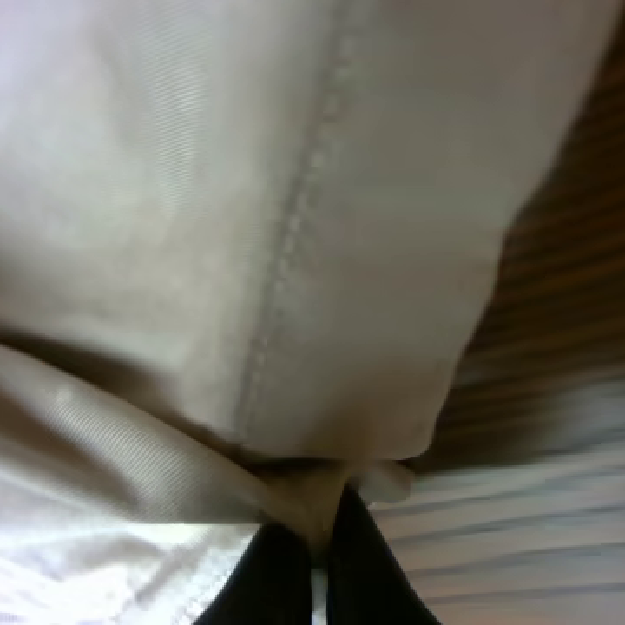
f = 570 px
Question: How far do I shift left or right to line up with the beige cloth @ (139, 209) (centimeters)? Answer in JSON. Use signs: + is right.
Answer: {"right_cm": -2.6}

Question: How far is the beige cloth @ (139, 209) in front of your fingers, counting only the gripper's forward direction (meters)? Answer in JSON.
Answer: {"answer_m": 0.009}

